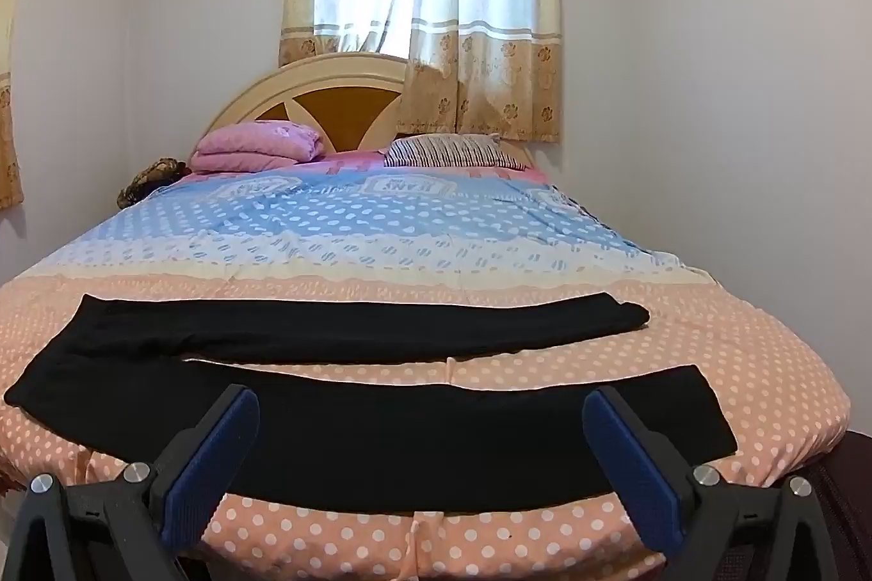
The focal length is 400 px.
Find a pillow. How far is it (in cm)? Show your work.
Pixel: (420, 150)
Endpoints: (387, 149), (506, 152)
Span in the image = √((506 - 387)² + (152 - 149)²) = 119 px
True span ≈ 54.1 cm
Distance from the camera = focal length · true span / span in the image = 400 · 54.1 / 119 = 181.8 cm
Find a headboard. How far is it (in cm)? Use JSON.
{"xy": [345, 95], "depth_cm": 187.1}
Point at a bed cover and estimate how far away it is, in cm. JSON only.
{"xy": [342, 228], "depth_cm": 89.1}
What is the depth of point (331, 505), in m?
0.275
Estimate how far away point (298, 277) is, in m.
0.652
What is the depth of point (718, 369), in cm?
34.0
